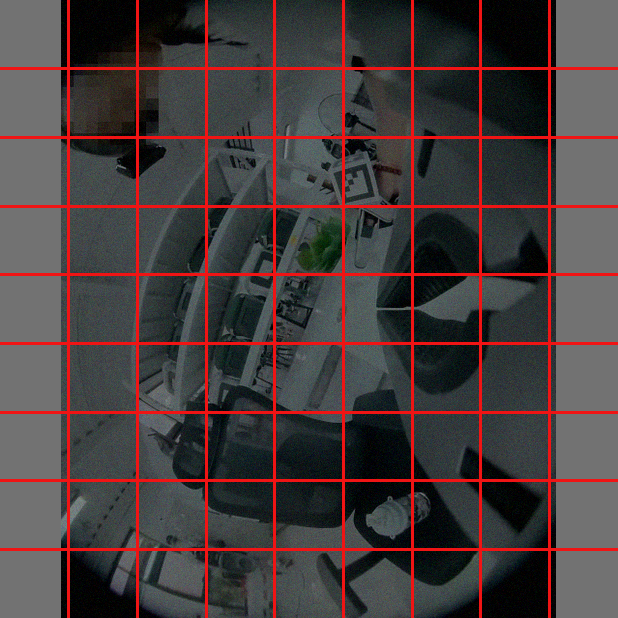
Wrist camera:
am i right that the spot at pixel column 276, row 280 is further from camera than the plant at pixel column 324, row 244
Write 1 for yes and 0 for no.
1
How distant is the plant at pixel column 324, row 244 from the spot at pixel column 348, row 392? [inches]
~55.0 inches
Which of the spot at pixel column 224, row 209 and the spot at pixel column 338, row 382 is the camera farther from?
the spot at pixel column 338, row 382
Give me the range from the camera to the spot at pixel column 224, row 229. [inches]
~29.1 inches
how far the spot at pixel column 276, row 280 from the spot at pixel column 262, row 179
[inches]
~34.5 inches
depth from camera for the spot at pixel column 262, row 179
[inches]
~35.6 inches
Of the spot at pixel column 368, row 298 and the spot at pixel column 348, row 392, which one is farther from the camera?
the spot at pixel column 348, row 392
